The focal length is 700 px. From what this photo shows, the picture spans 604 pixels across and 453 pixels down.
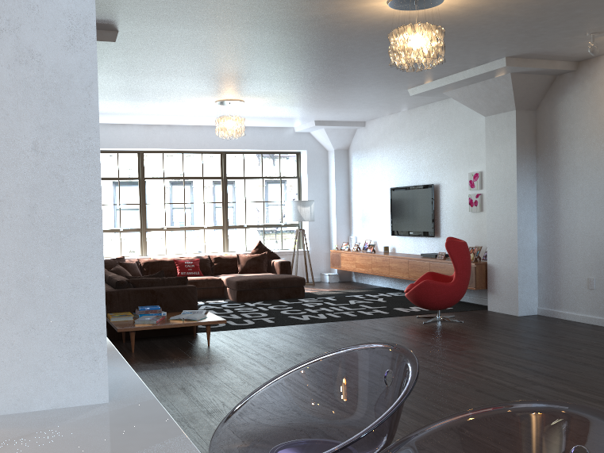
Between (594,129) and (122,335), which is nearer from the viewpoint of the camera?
(122,335)

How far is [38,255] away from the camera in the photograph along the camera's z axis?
1.75 meters

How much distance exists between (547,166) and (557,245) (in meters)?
0.97

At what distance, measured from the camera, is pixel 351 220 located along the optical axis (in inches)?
537

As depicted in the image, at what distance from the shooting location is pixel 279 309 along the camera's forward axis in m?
9.78

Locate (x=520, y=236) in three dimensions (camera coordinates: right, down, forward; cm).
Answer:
(269, 13, 879)

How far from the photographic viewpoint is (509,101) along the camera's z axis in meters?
8.69

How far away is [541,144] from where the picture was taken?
8.78 m

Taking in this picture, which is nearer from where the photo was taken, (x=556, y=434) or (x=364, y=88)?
(x=556, y=434)

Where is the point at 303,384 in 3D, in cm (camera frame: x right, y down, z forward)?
(0, 42, 185)

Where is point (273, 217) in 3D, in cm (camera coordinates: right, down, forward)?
(-56, -17, 1376)

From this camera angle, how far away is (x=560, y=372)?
576 cm

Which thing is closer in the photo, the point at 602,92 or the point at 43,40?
the point at 43,40

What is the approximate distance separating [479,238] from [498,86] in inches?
91.1

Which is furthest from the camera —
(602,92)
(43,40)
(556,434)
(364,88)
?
(364,88)

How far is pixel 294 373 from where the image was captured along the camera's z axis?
187cm

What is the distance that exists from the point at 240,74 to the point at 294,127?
523cm

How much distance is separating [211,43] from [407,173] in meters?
5.66

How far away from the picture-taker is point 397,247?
475 inches

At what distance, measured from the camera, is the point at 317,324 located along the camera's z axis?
8495 millimetres

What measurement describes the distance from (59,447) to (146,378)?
176 inches

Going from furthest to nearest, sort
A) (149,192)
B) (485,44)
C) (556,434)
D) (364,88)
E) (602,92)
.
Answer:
(149,192), (364,88), (602,92), (485,44), (556,434)

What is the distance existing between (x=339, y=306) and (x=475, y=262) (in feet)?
6.48
